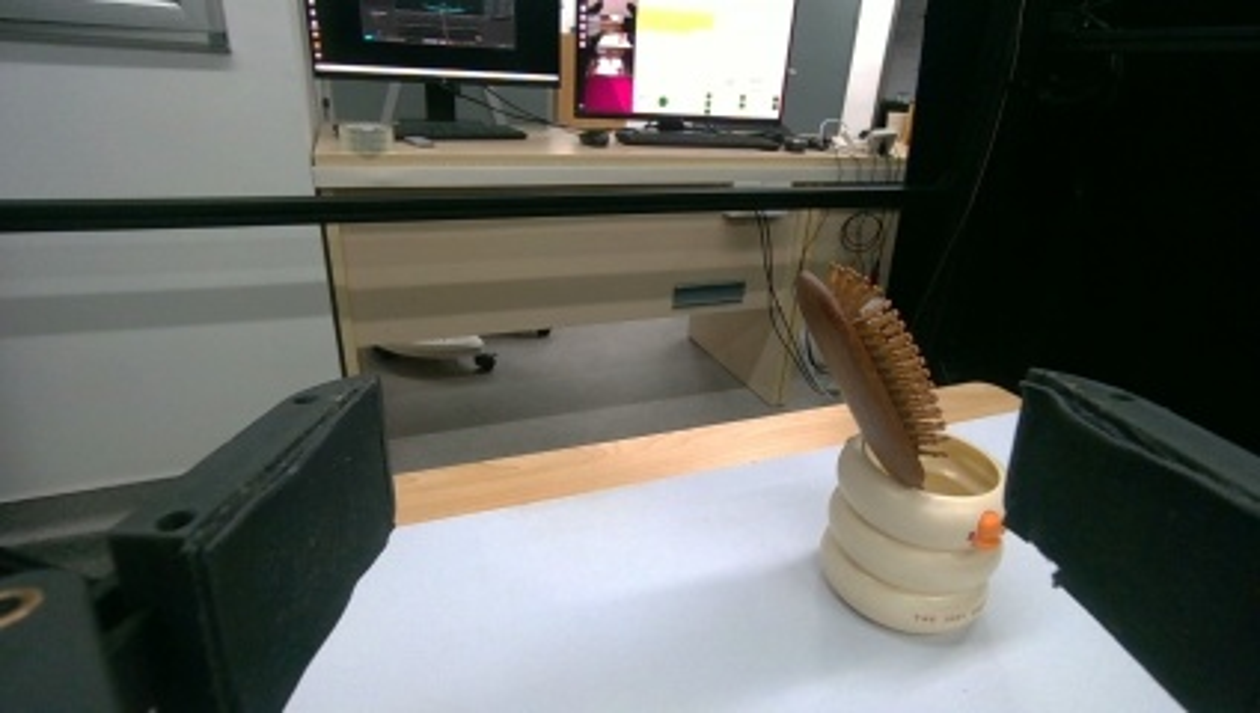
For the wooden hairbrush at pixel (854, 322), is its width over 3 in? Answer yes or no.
No.

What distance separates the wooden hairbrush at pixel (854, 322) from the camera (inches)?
It's about 12.7 in away.

